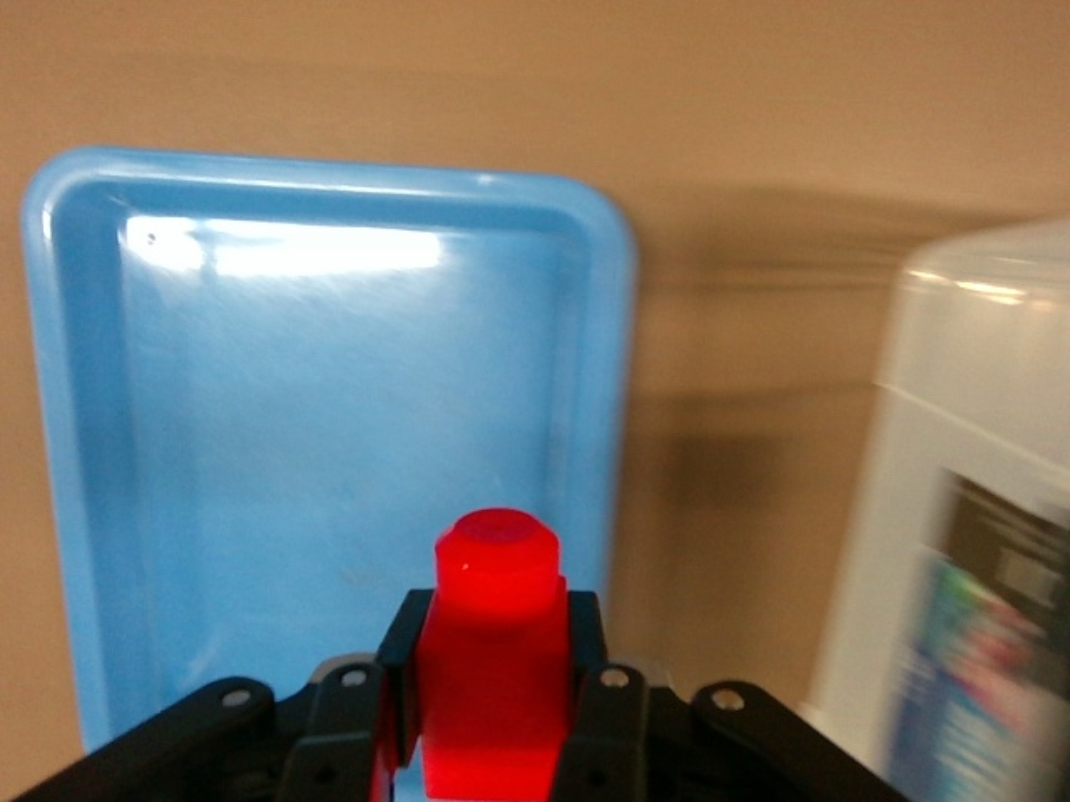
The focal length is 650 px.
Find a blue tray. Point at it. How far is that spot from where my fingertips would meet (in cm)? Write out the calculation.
Where the fingertips would meet: at (499, 652), depth ≈ 16.4 cm
Blue tray: at (306, 360), depth ≈ 32.1 cm
Ahead = object depth - fingertip depth = 32.1 - 16.4 = 15.7 cm
Right of the fingertips ≈ -10.6 cm
Down from the fingertips ≈ -8.6 cm
Straight-line distance = √(ahead² + right² + down²) = √(15.7² + (-10.6)² + (-8.6)²) = 20.8 cm
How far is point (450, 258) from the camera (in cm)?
31.1
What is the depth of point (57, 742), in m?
0.37
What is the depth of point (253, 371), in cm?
32.2
